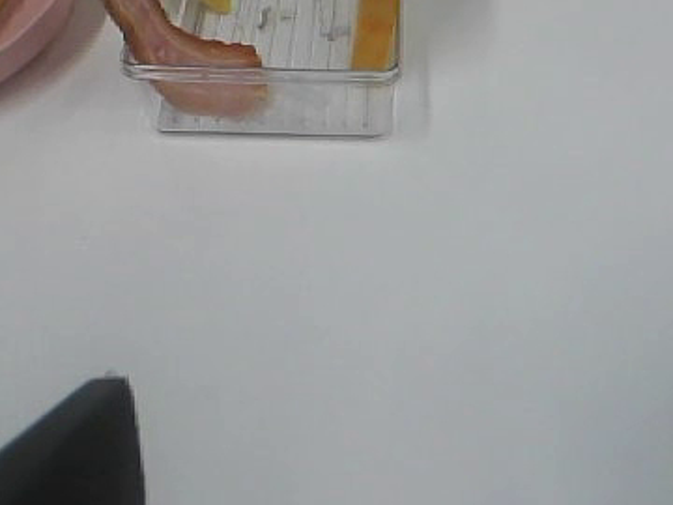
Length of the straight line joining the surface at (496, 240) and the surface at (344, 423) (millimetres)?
113

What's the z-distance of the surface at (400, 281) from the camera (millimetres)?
418

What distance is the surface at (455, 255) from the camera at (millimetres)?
424

